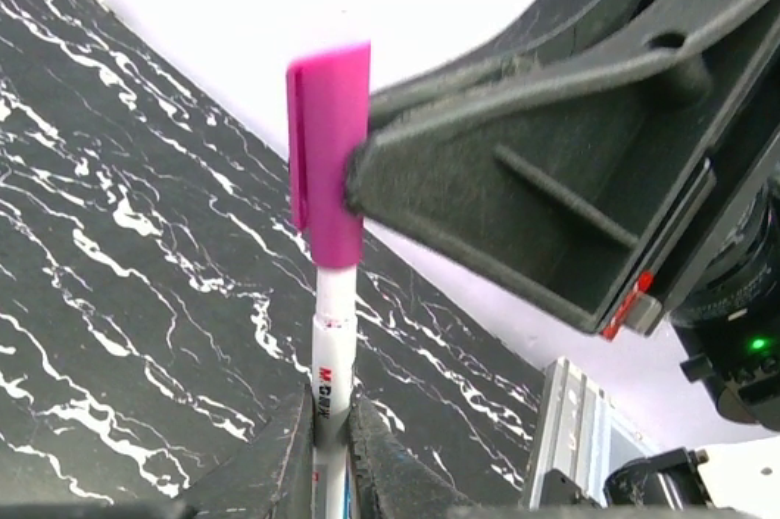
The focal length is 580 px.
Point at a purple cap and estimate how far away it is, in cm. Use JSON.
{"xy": [328, 84], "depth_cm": 9.7}
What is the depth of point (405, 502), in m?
0.082
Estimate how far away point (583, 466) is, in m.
0.600
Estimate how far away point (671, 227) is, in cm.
14.3
